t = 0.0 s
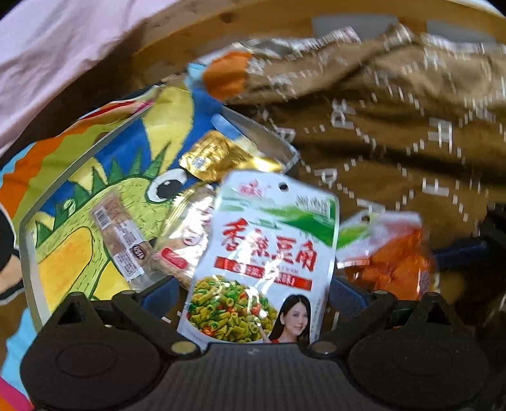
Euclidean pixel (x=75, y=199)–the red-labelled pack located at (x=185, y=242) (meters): 0.26
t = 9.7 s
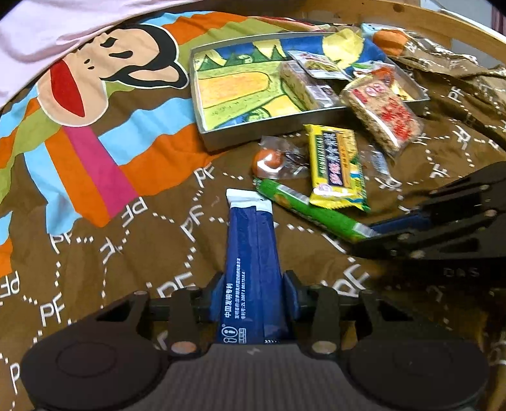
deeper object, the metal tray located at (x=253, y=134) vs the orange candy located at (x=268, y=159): metal tray
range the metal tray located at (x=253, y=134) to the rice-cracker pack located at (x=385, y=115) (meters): 0.17
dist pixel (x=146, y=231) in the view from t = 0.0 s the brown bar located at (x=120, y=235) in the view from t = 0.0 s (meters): 0.04
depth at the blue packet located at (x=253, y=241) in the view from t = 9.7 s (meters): 0.17
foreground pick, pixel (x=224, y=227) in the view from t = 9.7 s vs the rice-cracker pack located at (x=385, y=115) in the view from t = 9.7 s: pixel (x=224, y=227) in the view from t = 9.7 s
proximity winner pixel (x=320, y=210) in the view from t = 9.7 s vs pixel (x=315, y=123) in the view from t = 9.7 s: pixel (x=320, y=210) in the view from t = 9.7 s
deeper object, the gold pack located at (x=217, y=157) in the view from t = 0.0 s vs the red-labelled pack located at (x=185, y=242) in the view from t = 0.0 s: gold pack
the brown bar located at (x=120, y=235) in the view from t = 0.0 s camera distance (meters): 0.21
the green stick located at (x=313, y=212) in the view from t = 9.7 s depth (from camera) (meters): 0.20
